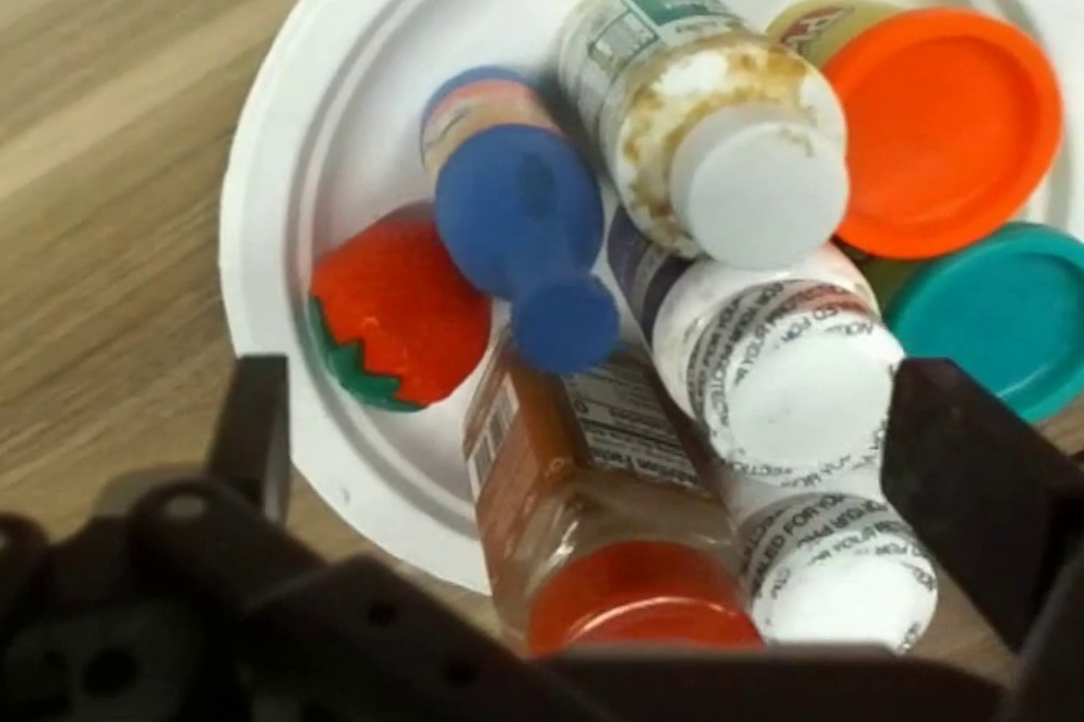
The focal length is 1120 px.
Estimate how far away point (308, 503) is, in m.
0.324
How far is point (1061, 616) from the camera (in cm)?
9.2
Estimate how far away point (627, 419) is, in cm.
25.5
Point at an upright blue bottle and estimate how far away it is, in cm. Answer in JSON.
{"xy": [514, 203], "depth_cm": 21.4}
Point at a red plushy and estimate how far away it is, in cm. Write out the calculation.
Pixel: (407, 310)
Edges: (344, 243), (450, 389)
Size in pixels = √((450 − 344)² + (389 − 243)²) = 180 px
Actual size ≈ 4.2 cm
Depth = focal length × actual size ÷ size in pixels = 1120 × 4.2 ÷ 180 = 26.1 cm
